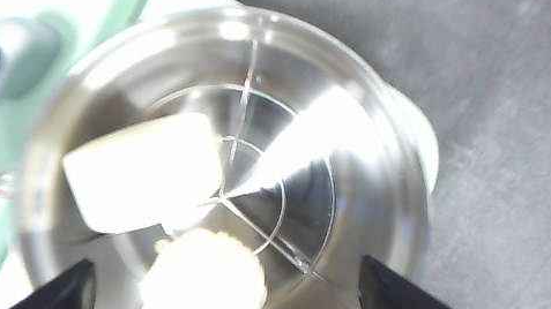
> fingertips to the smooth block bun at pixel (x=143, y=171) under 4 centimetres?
no
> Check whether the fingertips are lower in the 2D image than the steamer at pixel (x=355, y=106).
yes
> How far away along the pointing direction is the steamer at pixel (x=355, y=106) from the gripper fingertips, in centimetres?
7.7
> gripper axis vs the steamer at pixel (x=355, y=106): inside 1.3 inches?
no
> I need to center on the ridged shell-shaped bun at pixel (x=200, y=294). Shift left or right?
left
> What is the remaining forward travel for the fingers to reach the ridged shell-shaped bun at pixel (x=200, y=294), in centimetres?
7.7
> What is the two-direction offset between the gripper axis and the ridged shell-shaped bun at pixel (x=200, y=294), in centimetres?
1.2 left, 6.3 down
